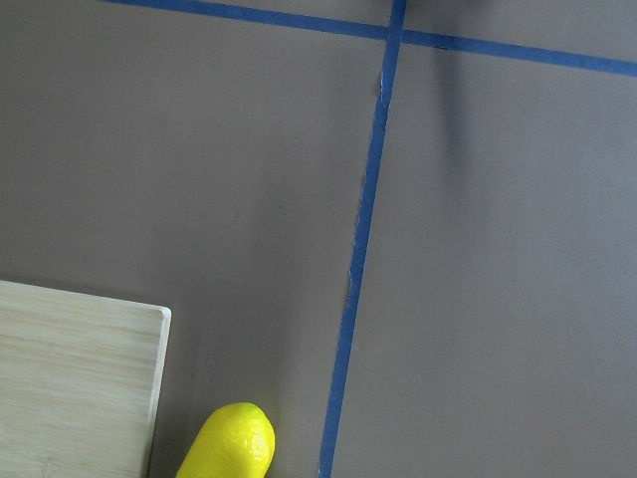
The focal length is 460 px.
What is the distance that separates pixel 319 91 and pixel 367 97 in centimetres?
3.6

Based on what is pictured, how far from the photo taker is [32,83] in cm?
35.4

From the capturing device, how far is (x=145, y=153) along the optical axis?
1.145 feet

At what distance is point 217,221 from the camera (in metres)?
0.345

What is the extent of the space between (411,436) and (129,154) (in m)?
0.296

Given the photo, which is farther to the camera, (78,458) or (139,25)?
(139,25)

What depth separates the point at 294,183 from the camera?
34.5 centimetres

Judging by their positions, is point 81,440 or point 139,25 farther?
point 139,25

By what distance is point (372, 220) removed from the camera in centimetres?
34.2

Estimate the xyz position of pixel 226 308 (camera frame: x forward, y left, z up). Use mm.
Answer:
(343, 69, -53)

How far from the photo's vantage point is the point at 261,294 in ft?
1.123

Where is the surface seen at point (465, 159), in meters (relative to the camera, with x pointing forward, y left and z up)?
(0.342, -0.108, 0.058)

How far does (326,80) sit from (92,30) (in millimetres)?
186

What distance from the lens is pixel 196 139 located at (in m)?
0.348

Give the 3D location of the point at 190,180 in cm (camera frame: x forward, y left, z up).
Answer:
(34.7, 9.7, 4.3)

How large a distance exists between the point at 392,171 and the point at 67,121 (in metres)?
0.251

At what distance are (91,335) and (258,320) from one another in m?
0.121

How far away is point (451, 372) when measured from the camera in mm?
336

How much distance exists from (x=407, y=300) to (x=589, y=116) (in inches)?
7.57

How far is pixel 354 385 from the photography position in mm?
338
